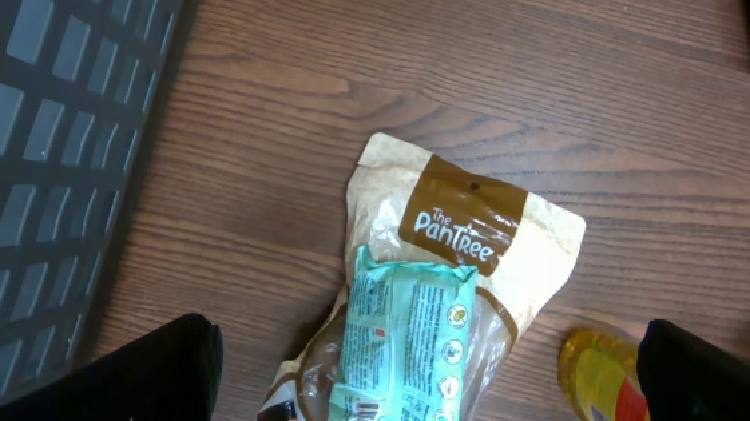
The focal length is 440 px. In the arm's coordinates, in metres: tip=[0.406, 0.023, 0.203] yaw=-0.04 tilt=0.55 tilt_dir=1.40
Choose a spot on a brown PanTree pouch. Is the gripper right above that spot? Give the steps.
Brown PanTree pouch: pixel (435, 213)
Spot straight below the gripper: (399, 269)
Error right in the image ≈ 0.023 m
Error up in the image ≈ 0.033 m
Image right, in the arm's axes = (cos(yaw), sin(yaw)) = (cos(-0.04), sin(-0.04)) = (0.999, -0.040)
Image up, in the arm's axes = (-sin(yaw), cos(yaw)) = (0.040, 0.999)
Move = error right · image right + error up · image up = 0.023 · (0.999, -0.040) + 0.033 · (0.040, 0.999) = (0.024, 0.032) m
Target = tip + move = (0.406, 0.023) + (0.024, 0.032) = (0.430, 0.055) m
Length of the move = √(0.024² + 0.032²) = 0.040 m
Lined up (within 0.02 m)? 0.040 ≥ 0.02, so no
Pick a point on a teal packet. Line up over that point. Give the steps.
Teal packet: pixel (404, 350)
Spot straight below the gripper: (399, 269)
Error right in the image ≈ 0.004 m
Error up in the image ≈ -0.045 m
Image right, in the arm's axes = (cos(yaw), sin(yaw)) = (cos(-0.04), sin(-0.04)) = (0.999, -0.040)
Image up, in the arm's axes = (-sin(yaw), cos(yaw)) = (0.040, 0.999)
Move = error right · image right + error up · image up = 0.004 · (0.999, -0.040) + (-0.045) · (0.040, 0.999) = (0.002, -0.045) m
Target = tip + move = (0.406, 0.023) + (0.002, -0.045) = (0.408, -0.022) m
Length of the move = √(0.002² + (-0.045)²) = 0.045 m
Already lined up (within 0.02 m)? 0.045 ≥ 0.02, so no
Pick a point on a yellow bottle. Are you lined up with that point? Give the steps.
Yellow bottle: pixel (598, 364)
Spot straight below the gripper: (399, 269)
Error right in the image ≈ 0.122 m
Error up in the image ≈ -0.058 m
Image right, in the arm's axes = (cos(yaw), sin(yaw)) = (cos(-0.04), sin(-0.04)) = (0.999, -0.040)
Image up, in the arm's axes = (-sin(yaw), cos(yaw)) = (0.040, 0.999)
Move = error right · image right + error up · image up = 0.122 · (0.999, -0.040) + (-0.058) · (0.040, 0.999) = (0.120, -0.063) m
Target = tip + move = (0.406, 0.023) + (0.120, -0.063) = (0.526, -0.040) m
Length of the move = √(0.120² + (-0.063)²) = 0.136 m
Lined up (within 0.02 m)? 0.136 ≥ 0.02, so no
